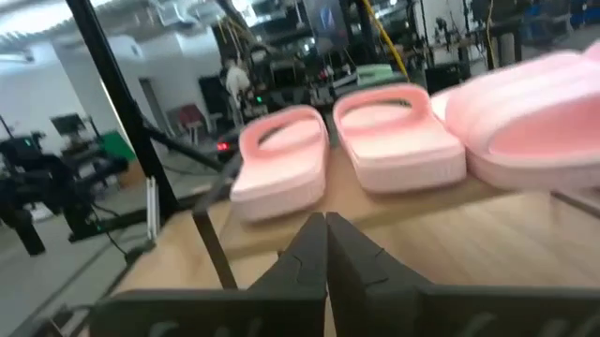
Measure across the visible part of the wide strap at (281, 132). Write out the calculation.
True size: about 9.5 cm
Edge pixels: (240, 145), (322, 120)
Size in the image = sqrt((322 - 240)^2 + (145 - 120)^2) = 86 px
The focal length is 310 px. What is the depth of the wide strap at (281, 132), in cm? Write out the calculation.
Depth = focal length * true size / size in the image = 310 * 9.5 / 86 = 34.2 cm
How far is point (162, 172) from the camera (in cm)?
77.0
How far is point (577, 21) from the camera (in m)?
4.404
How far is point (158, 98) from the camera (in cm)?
476.7
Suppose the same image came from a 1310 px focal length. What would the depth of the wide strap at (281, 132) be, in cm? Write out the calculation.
Depth = focal length * true size / size in the image = 1310 * 9.5 / 86 = 144.7 cm
